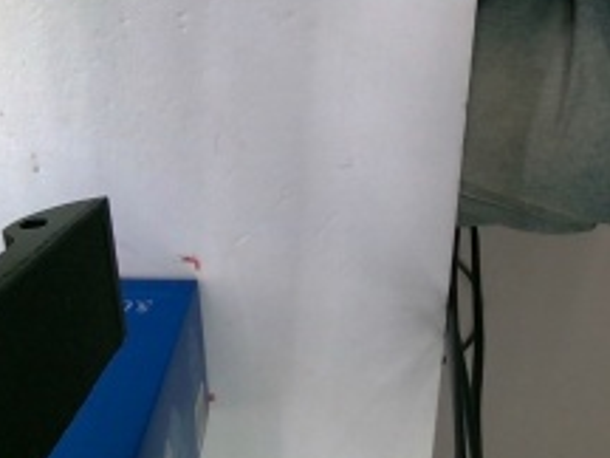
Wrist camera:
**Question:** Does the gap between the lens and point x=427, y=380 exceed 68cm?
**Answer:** no

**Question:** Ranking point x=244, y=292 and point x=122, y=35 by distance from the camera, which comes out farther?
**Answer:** point x=244, y=292

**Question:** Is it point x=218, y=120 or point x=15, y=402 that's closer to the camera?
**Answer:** point x=15, y=402

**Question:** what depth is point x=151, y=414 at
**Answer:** 26.0cm

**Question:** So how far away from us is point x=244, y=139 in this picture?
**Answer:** 31.6cm

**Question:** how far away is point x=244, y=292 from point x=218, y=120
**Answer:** 10.1cm

